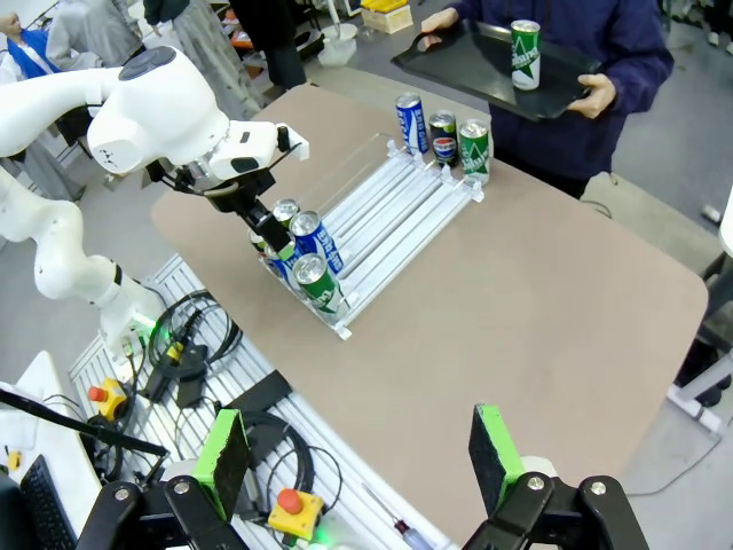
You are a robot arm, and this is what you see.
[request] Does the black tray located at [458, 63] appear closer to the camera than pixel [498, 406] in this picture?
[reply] No
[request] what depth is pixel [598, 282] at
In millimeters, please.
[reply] About 626 mm
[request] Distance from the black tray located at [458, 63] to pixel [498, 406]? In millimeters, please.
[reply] About 627 mm
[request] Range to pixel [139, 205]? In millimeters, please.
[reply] About 2685 mm
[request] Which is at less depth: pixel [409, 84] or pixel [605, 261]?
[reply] Pixel [605, 261]
